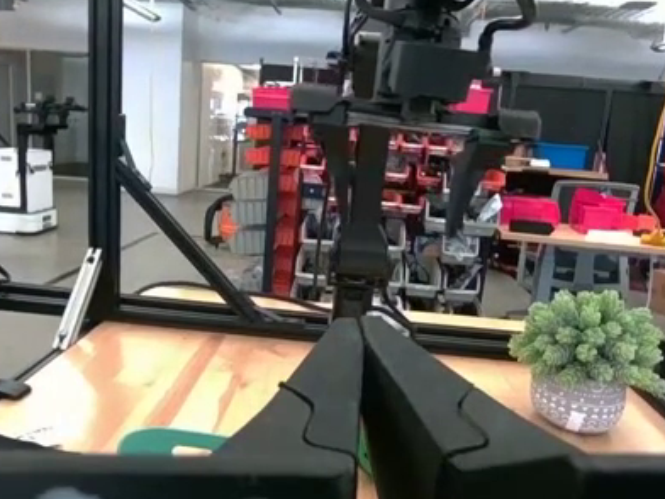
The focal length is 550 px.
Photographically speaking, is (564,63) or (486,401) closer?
(486,401)

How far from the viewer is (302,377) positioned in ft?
0.249

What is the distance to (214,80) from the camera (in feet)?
16.945

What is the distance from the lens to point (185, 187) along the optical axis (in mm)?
5192

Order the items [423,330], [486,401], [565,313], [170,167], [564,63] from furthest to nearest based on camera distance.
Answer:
[170,167] → [564,63] → [423,330] → [565,313] → [486,401]

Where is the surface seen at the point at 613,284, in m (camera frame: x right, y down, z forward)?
(1.581, 0.196, 3.191)

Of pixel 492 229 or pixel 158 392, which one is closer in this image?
pixel 158 392

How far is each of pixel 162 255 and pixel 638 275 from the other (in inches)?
124.56

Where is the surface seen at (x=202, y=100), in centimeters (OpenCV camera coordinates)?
(-125.2, -142.3, 519.5)

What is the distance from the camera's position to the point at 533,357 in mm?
595

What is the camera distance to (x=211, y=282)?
773 millimetres

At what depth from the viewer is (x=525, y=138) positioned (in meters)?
0.412

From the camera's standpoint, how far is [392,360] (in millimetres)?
83

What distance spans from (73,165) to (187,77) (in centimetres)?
132.5

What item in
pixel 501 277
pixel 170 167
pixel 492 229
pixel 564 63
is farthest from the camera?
pixel 170 167

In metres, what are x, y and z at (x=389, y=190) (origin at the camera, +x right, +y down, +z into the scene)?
(0.237, -0.250, 2.364)

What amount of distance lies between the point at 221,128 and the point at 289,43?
101.6cm

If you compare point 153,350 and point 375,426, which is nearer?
point 375,426

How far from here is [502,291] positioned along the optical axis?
361.7 cm

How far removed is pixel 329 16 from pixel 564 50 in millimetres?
2067

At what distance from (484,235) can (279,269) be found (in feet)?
3.385

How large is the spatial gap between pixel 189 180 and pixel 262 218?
2.632m

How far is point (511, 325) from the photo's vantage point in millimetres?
886
